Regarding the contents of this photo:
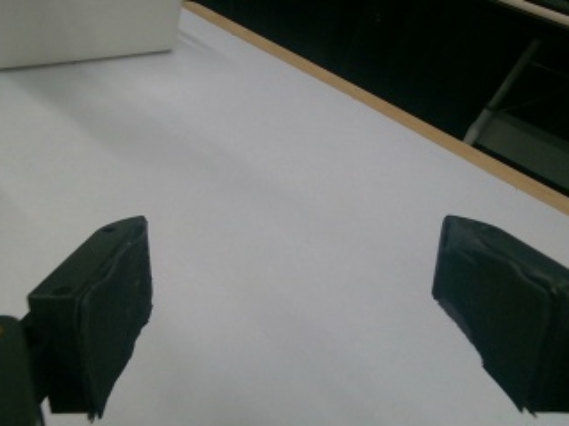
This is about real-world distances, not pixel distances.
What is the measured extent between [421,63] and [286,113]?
175.2 centimetres

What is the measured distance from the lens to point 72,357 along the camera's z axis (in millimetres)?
63

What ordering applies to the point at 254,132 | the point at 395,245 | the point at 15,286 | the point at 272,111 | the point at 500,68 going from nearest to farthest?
the point at 15,286
the point at 395,245
the point at 254,132
the point at 272,111
the point at 500,68

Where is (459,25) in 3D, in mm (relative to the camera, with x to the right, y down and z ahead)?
(730, -788, 1674)

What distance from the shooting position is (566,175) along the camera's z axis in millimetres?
1494

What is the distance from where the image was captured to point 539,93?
1622 mm

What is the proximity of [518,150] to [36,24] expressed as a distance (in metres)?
1.677

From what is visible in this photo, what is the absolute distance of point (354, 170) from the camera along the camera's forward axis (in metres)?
0.345

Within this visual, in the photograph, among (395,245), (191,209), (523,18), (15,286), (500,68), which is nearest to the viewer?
(15,286)

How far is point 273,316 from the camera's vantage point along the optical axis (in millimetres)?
208

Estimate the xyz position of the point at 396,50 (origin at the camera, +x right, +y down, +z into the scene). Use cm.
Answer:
(48.2, -70.2, 170.7)

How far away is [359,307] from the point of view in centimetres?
22.9

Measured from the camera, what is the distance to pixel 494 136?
1.591 meters

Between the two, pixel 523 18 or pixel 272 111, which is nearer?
pixel 272 111

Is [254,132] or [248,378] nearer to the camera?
[248,378]

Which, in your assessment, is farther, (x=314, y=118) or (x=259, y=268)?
(x=314, y=118)

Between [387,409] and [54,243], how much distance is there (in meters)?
0.190

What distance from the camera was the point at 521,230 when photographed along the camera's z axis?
344mm

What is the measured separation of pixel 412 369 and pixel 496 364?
143 mm

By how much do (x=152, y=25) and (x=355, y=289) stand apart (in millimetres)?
334

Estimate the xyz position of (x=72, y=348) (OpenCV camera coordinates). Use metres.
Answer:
(-0.036, 0.023, 0.062)

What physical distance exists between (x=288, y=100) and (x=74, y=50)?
0.700 feet

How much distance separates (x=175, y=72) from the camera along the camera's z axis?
39.7 centimetres
